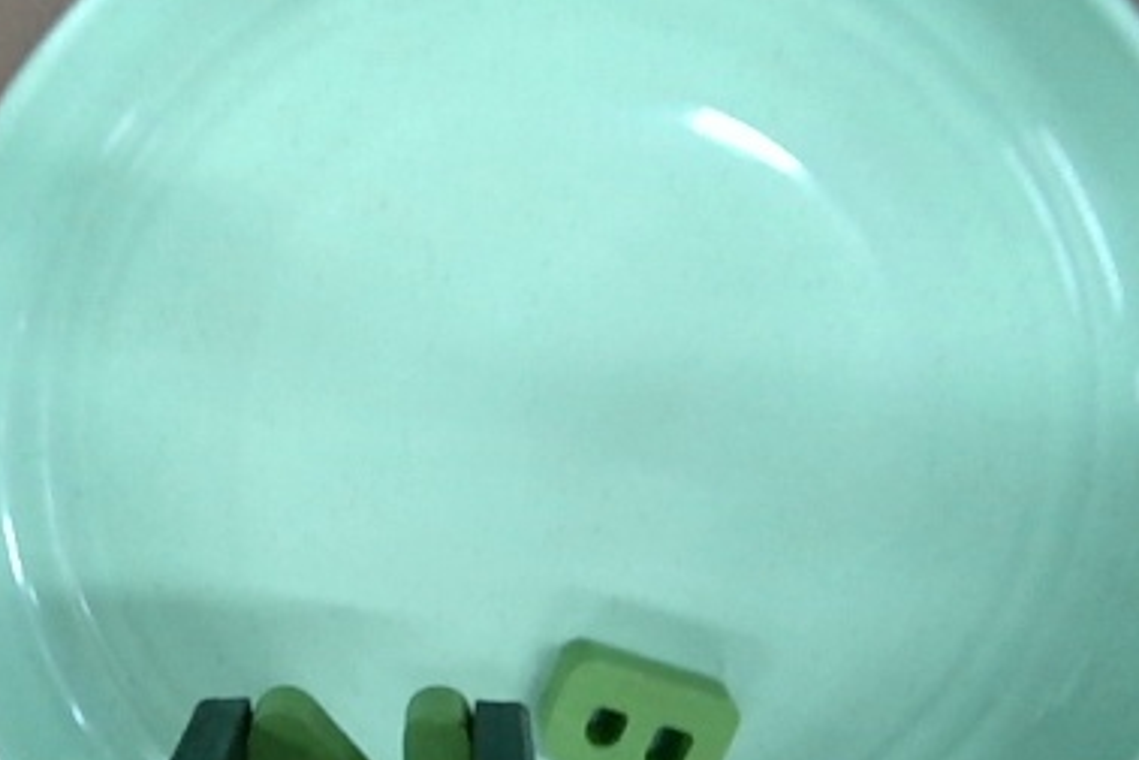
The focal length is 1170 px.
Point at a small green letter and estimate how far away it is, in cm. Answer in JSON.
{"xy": [634, 722], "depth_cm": 19.2}
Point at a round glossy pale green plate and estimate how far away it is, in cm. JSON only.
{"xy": [613, 206], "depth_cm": 18.1}
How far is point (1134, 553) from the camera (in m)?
0.180
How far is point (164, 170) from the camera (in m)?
0.175
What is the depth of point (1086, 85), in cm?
16.0
